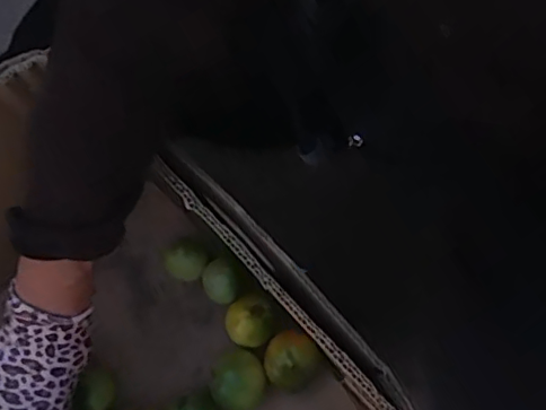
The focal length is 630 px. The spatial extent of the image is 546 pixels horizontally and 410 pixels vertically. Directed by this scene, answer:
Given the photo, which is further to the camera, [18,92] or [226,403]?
[226,403]

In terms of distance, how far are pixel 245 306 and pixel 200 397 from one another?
83mm

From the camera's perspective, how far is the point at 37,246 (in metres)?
0.385

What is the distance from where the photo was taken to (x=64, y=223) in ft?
1.268

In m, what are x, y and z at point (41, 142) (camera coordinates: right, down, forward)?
(-0.146, -0.039, 0.398)

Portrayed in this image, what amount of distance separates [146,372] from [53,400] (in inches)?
4.17

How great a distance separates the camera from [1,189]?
52.7 cm

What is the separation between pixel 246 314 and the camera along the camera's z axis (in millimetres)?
527

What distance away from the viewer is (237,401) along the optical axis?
0.513 meters

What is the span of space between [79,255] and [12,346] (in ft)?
0.338

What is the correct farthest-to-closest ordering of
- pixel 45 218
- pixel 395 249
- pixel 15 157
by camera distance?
pixel 15 157, pixel 395 249, pixel 45 218

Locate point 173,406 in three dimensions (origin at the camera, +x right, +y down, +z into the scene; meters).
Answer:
(-0.083, 0.167, 0.524)

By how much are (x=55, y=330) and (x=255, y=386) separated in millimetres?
169

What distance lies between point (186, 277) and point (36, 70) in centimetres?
21.5

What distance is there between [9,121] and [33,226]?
0.126m

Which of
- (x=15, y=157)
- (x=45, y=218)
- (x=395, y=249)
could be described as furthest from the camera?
(x=15, y=157)

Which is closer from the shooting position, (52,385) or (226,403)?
(52,385)

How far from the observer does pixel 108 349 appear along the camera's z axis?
1.855 ft

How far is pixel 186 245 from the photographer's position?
0.558m

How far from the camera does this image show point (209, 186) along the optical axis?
0.402 m

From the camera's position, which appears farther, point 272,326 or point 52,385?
point 272,326

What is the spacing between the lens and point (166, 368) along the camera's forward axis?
0.560 meters

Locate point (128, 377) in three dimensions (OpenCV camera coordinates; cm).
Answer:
(-12.9, 15.3, 56.0)
